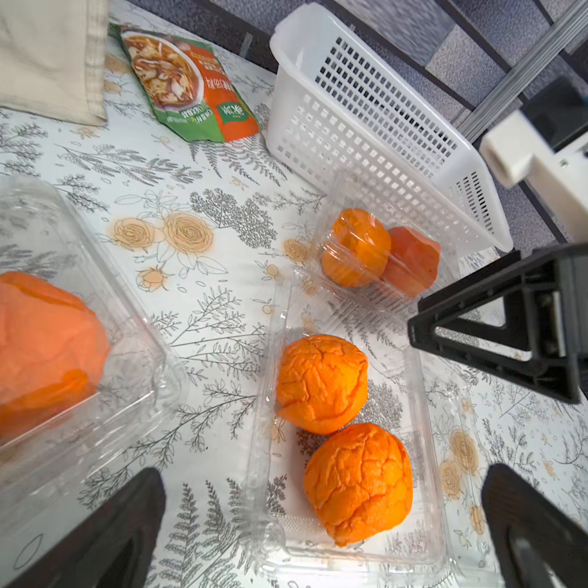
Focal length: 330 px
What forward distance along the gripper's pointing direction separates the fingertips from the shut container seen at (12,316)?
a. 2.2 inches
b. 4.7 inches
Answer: a
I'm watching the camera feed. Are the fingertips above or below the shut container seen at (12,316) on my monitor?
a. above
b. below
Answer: b
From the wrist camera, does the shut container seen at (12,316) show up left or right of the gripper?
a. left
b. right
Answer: a
